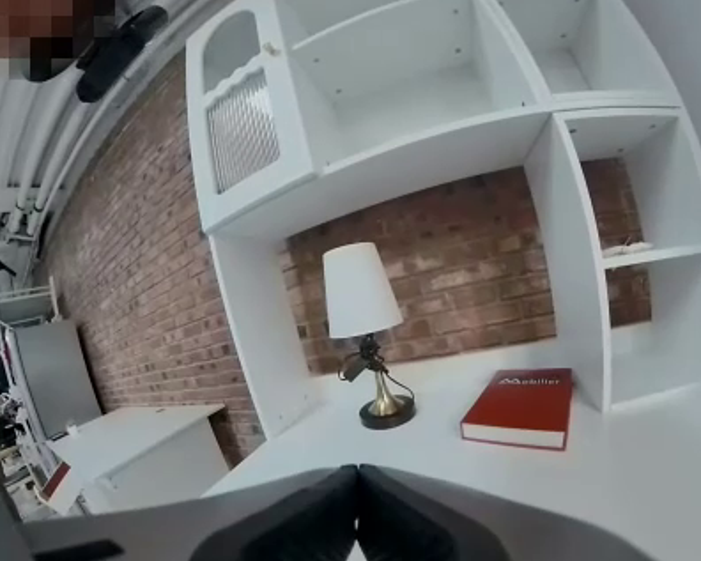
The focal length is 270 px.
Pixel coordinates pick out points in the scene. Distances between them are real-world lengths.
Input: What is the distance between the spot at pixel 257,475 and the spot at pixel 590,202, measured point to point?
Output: Around 74.6 cm.
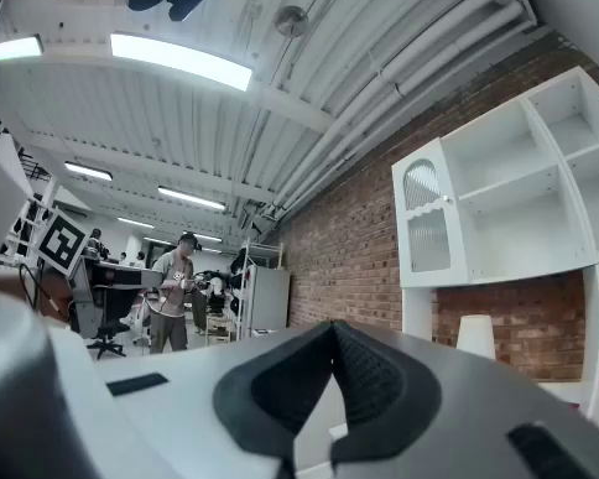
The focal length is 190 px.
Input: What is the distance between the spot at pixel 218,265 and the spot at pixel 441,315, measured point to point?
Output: Around 554.2 cm.
